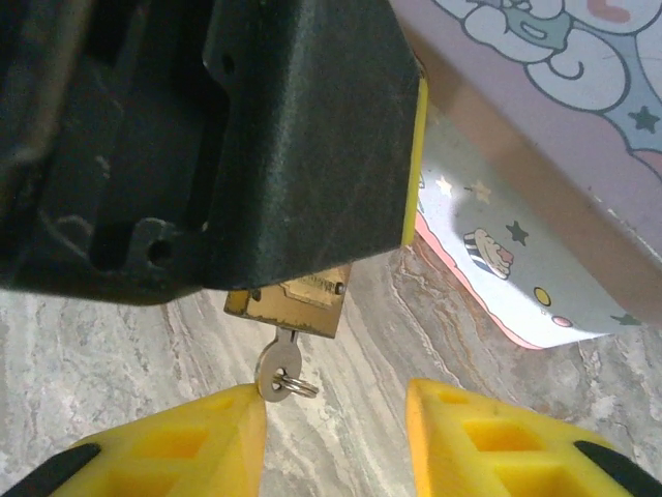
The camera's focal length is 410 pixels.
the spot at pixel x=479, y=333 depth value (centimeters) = 14
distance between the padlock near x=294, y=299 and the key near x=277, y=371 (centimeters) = 2
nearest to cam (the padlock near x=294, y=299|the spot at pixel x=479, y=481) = spot at pixel x=479, y=481
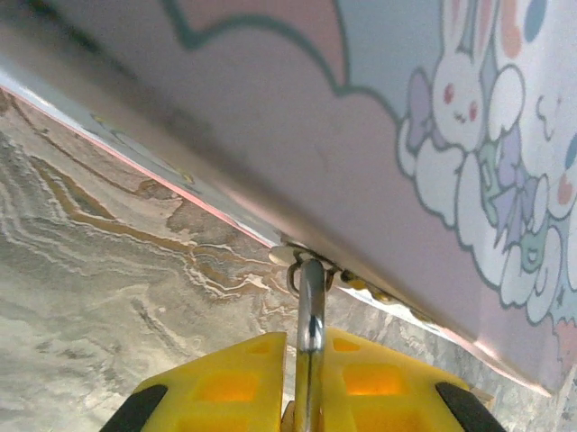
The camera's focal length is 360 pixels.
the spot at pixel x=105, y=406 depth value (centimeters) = 10
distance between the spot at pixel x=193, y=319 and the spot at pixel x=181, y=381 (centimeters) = 5
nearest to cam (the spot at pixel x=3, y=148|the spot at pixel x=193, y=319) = spot at pixel x=3, y=148
